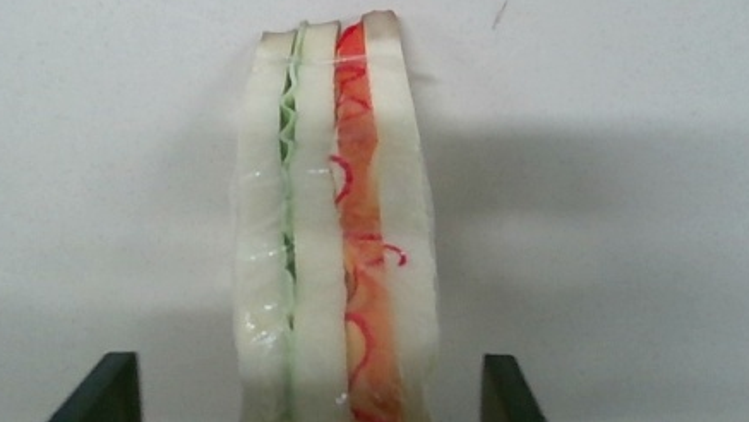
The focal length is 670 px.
Query: sideways and vertical correction to aim the gripper at the tray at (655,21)? Use centimetres. Roughly is fine. Reply in plain English.
Result: The end effector points straight at the tray after shifting 11 centimetres right and 9 centimetres up.
Query: How far forward is the tray, measured from the fingertips along where the gripper points? Use centimetres. Roughly is fine. Reply in plain English.
Result: Along where the gripper points, the separation between its tips and the tray is 7 centimetres.
